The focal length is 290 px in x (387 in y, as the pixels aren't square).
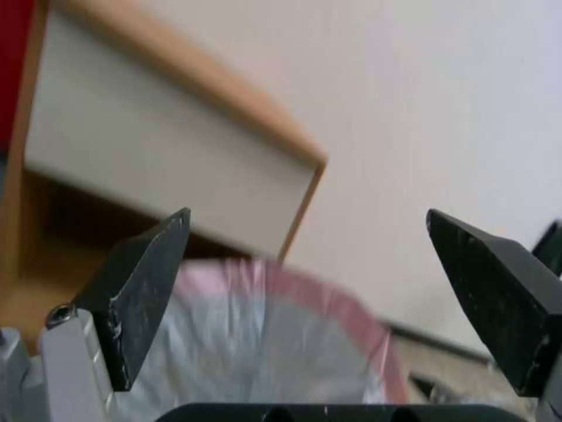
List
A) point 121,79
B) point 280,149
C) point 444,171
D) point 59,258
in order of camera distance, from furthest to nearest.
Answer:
1. point 444,171
2. point 59,258
3. point 280,149
4. point 121,79

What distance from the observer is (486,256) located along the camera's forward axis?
87 mm

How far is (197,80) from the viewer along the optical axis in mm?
352

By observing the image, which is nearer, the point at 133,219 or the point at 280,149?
the point at 280,149

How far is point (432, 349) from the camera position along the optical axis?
4.566ft

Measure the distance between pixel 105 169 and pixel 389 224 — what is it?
89.3 cm

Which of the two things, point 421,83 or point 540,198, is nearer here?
point 421,83

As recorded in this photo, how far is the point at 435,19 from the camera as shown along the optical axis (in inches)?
30.31

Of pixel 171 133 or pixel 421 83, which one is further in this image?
pixel 421 83

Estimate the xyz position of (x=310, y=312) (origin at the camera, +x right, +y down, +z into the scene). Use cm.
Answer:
(2.9, 7.6, 29.1)

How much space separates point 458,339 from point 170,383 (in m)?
1.641

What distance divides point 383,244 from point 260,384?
85.7cm

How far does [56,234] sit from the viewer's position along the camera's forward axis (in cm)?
57.8

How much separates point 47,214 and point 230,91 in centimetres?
44.2

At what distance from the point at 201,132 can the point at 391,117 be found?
2.131 feet

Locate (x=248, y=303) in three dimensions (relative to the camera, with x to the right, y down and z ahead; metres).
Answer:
(-0.036, 0.075, 0.312)

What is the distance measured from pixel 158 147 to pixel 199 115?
0.209 ft

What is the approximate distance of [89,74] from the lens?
0.324 meters

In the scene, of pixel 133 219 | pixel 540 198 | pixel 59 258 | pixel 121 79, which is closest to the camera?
pixel 121 79

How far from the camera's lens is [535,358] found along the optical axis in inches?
2.83

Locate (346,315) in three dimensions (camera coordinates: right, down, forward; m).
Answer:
(0.061, 0.074, 0.272)

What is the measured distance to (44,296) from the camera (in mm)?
477

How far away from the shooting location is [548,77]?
3.151 feet
